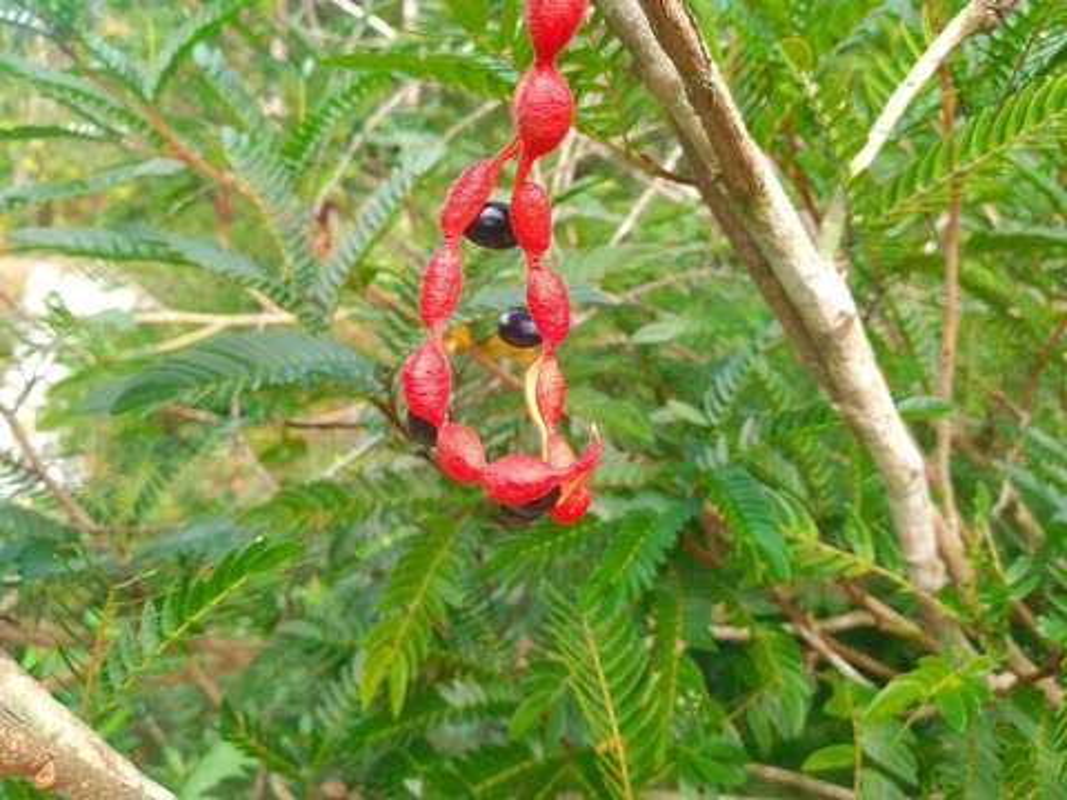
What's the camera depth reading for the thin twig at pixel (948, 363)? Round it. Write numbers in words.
fifteen inches
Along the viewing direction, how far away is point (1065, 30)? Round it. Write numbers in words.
thirteen inches
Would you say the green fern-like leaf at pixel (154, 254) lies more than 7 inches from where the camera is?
yes
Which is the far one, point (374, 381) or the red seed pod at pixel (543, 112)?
point (374, 381)
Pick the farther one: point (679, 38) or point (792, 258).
point (792, 258)
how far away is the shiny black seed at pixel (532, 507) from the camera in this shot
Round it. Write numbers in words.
ten inches
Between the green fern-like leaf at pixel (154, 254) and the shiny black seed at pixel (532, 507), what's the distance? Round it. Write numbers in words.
six inches
